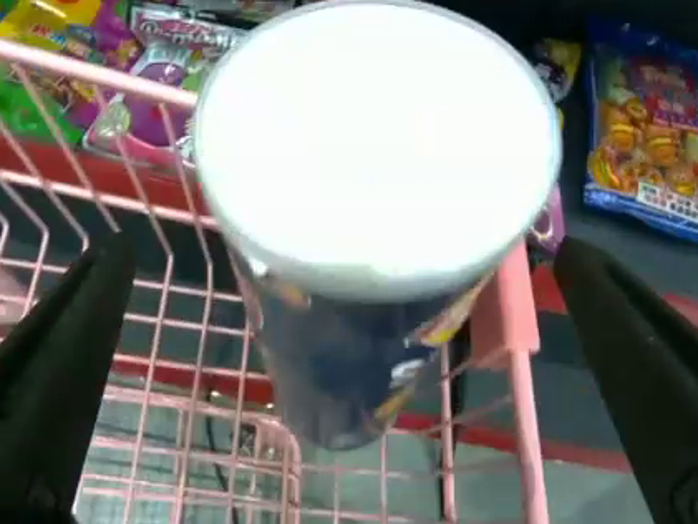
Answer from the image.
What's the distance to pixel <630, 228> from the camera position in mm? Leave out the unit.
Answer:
511
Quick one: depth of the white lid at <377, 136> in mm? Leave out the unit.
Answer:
108
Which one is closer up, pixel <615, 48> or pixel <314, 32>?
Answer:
pixel <314, 32>
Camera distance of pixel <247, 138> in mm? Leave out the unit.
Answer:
106
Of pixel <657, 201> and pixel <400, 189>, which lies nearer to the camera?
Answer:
pixel <400, 189>
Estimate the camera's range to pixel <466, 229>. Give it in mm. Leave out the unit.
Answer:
102
